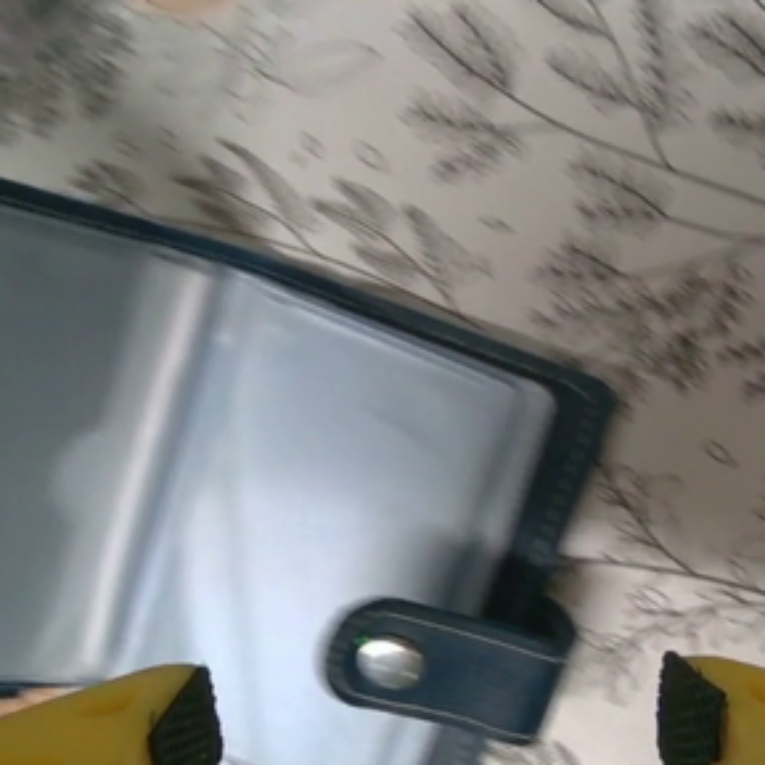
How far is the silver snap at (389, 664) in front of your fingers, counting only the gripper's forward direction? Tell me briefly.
Estimated 3.2 centimeters.

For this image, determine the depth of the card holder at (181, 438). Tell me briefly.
The card holder at (181, 438) sits about 17.4 centimeters away.

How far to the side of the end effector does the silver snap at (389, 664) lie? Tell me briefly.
Approximately 0.8 centimeters left.

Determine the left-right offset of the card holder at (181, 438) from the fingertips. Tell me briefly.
5.5 centimeters left or so.

